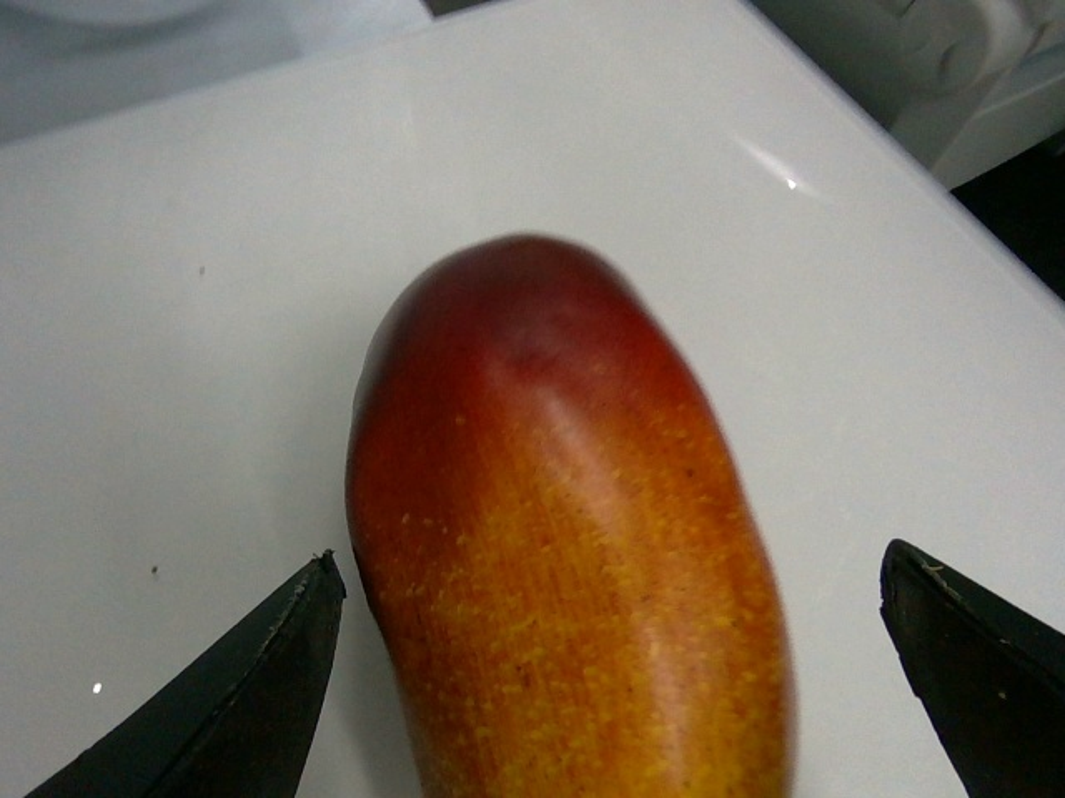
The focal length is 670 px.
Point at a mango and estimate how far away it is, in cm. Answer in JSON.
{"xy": [568, 551], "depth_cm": 8.0}
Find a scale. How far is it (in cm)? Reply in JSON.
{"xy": [183, 318], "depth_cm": 16.7}
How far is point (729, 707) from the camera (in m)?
0.079
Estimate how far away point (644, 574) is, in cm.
7.9
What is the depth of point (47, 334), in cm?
16.3
